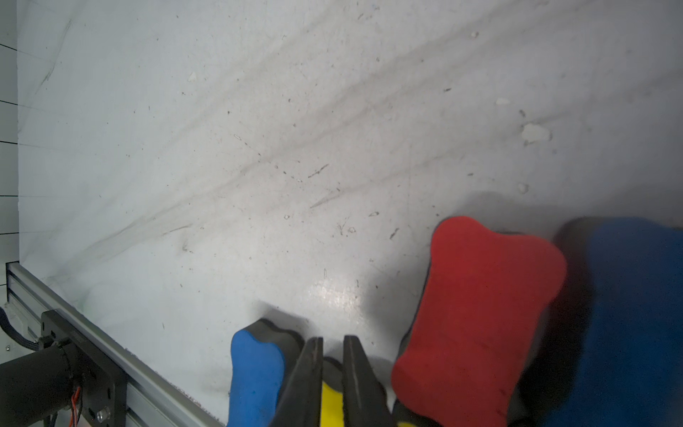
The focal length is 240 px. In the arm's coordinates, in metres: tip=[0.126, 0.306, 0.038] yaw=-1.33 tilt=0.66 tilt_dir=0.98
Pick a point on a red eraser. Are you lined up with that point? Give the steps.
Red eraser: at (496, 276)
Where the gripper would land if it went straight down: (358, 323)
Gap right in the image ≈ 0.055 m
Gap up in the image ≈ 0.032 m
Image right, in the arm's axes = (cos(yaw), sin(yaw)) = (cos(-1.33), sin(-1.33)) = (0.238, -0.971)
Image up, in the arm's axes = (-sin(yaw), cos(yaw)) = (0.971, 0.238)
Move = gap right × image right + gap up × image up = 0.055 × (0.238, -0.971) + 0.032 × (0.971, 0.238) = (0.044, -0.046) m
Goal = tip + move = (0.126, 0.306) + (0.044, -0.046) = (0.170, 0.260) m
Length of the move = √(0.044² + (-0.046)²) = 0.064 m
Lined up (within 0.02 m)? 0.064 ≥ 0.02, so no
